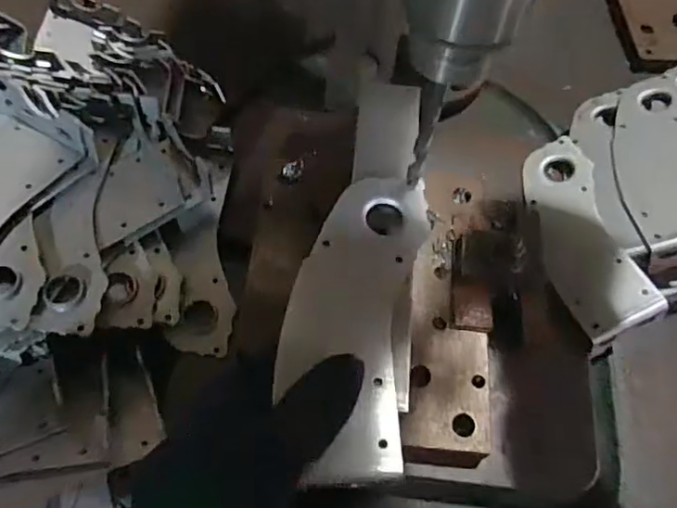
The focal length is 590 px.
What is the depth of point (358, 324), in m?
0.309
